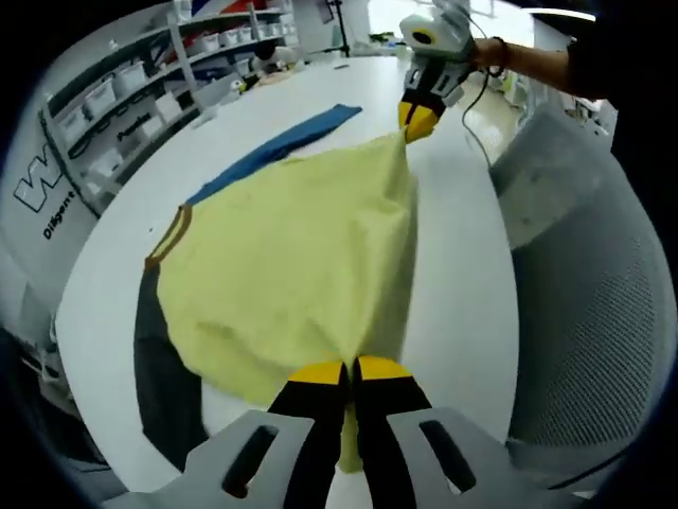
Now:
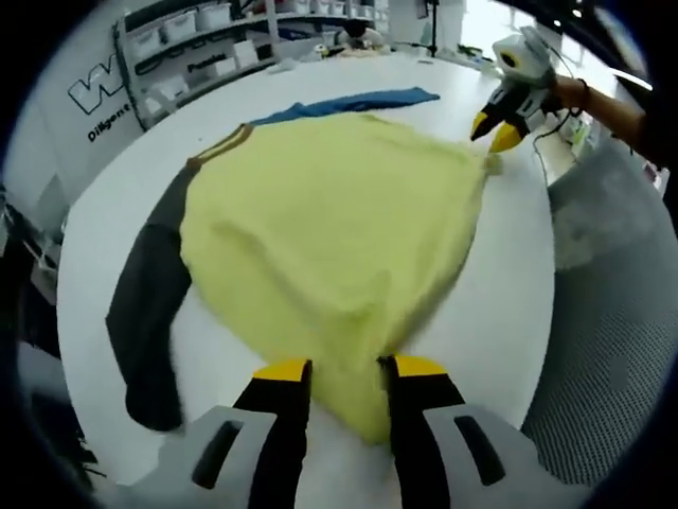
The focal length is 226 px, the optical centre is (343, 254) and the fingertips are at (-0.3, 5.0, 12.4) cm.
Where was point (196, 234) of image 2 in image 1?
[182, 334]
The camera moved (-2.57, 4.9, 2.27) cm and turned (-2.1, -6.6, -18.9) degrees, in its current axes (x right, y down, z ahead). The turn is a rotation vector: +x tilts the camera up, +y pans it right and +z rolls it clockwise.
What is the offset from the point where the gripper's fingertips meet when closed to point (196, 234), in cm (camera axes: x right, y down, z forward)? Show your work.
Same point in image 1: (182, 334)
Lens distortion: too large to triangulate
Depth by eye ~ 18.4 cm
Right of the camera ~ -14.2 cm
Down from the camera ~ -1.9 cm
Offset = (right, down, depth) - fingertips = (-14.2, -1.9, 18.4) - (-0.3, 5.0, 12.4) = (-13.9, -6.9, 6.0) cm
Between the fingers? no
